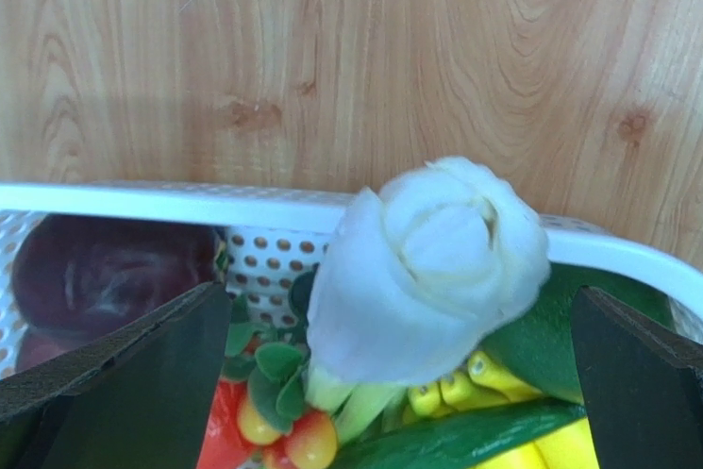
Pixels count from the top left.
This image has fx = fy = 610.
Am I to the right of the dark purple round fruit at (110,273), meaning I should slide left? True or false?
true
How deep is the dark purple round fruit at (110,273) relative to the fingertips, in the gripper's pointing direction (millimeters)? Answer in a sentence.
The axial distance from the jaws to the dark purple round fruit at (110,273) is 60 millimeters.
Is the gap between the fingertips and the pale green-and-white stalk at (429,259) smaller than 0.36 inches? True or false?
false
